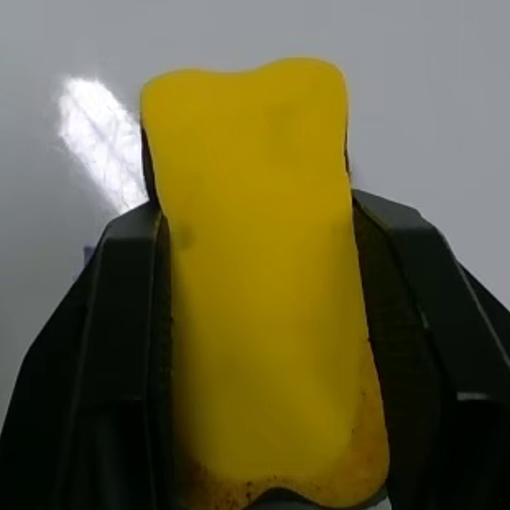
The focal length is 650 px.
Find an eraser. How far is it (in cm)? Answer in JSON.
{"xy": [259, 264], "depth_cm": 9.0}
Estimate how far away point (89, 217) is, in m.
0.12
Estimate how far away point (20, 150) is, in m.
0.13
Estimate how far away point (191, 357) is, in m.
0.09
